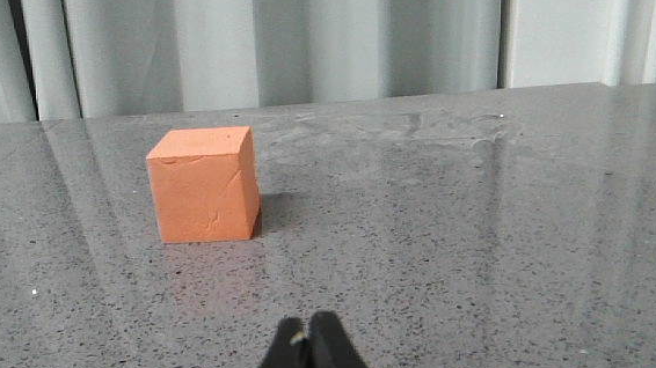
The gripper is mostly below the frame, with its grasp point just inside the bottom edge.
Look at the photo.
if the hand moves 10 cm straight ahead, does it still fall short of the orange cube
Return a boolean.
True

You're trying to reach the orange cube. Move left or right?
Left

